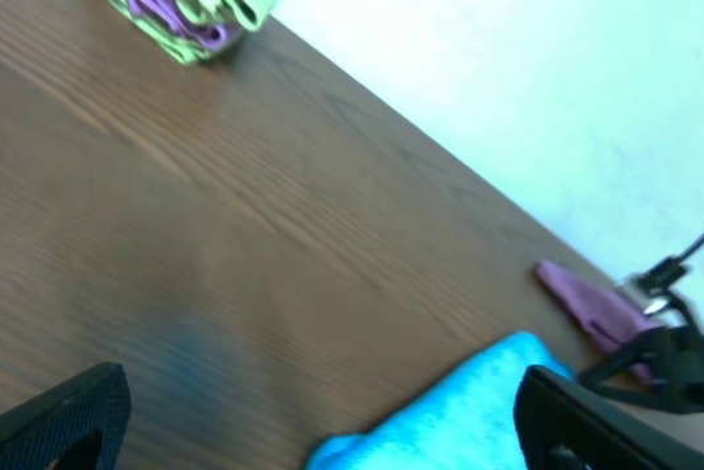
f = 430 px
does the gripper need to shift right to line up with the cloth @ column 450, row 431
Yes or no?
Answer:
Yes.
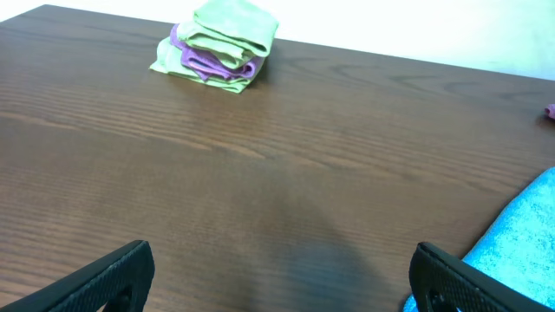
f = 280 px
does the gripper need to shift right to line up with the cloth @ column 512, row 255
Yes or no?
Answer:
Yes.
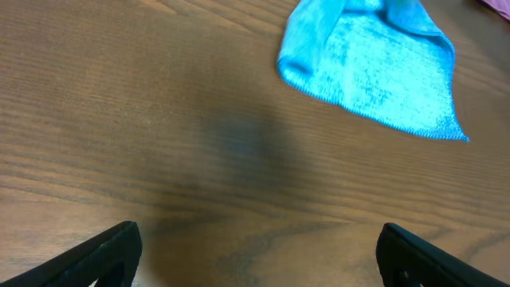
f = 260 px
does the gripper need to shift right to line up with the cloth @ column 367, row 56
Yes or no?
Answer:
Yes.
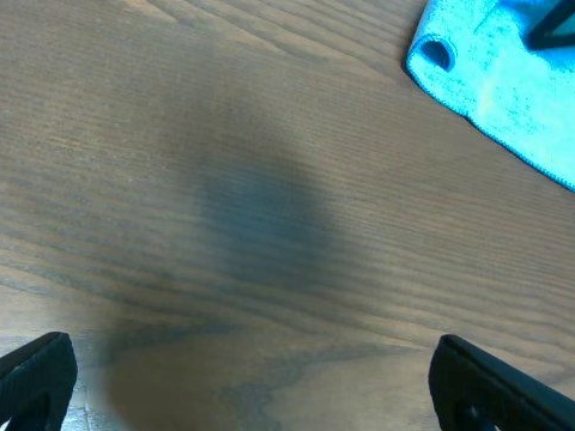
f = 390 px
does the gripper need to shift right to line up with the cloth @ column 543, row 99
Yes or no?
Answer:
Yes.
